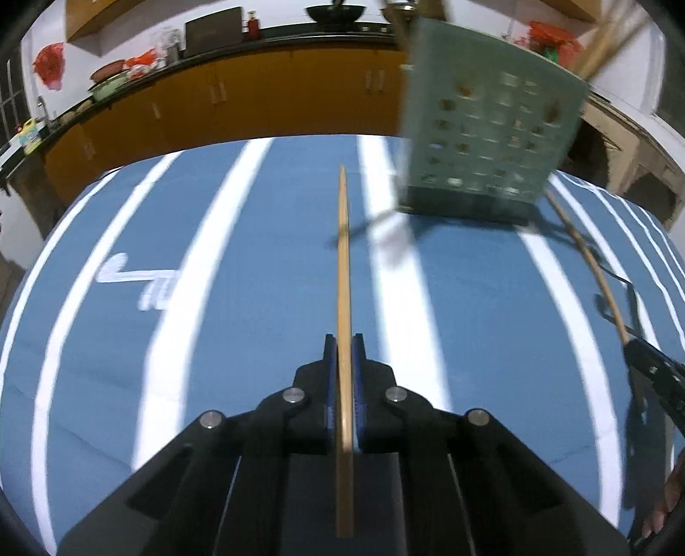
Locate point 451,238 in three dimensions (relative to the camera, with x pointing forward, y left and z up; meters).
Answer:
(0.183, -0.080, 0.029)

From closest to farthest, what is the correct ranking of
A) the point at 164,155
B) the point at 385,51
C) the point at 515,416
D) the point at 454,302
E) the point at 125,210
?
the point at 515,416 → the point at 454,302 → the point at 125,210 → the point at 164,155 → the point at 385,51

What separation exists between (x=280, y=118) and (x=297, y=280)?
130.2cm

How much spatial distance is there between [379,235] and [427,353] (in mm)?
88

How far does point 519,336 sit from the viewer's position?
13.3cm

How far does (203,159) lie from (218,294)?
0.685 feet

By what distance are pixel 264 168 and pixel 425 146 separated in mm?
159

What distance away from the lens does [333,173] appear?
234mm

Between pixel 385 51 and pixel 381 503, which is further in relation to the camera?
pixel 385 51

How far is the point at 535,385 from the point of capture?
112 millimetres

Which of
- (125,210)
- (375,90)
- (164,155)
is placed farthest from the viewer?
(375,90)

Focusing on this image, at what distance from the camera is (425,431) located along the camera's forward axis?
2.44 inches

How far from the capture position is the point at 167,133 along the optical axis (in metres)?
1.106

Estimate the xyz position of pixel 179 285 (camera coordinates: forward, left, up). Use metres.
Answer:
(0.153, 0.108, -0.005)

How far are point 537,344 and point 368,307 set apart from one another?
109 millimetres

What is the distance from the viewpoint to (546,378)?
11.4 cm

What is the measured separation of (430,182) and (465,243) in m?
0.051

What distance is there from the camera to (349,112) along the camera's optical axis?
3.722 ft

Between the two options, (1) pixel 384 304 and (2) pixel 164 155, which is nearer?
(1) pixel 384 304

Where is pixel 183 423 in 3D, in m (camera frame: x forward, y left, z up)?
(0.101, 0.079, -0.072)

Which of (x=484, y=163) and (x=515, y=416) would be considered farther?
(x=484, y=163)

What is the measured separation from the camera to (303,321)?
0.460 feet

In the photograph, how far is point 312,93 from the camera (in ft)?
3.431
